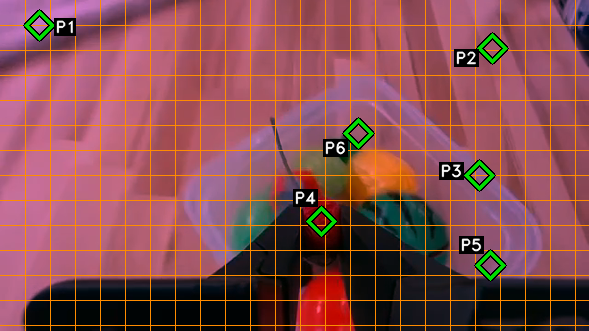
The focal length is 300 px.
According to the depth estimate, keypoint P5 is 246 mm from the camera.
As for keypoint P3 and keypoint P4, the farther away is keypoint P3.
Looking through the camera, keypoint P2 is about 374 mm away.
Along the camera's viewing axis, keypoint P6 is 292 mm out.
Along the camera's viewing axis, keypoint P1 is 301 mm out.
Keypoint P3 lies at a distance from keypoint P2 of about 231 mm.
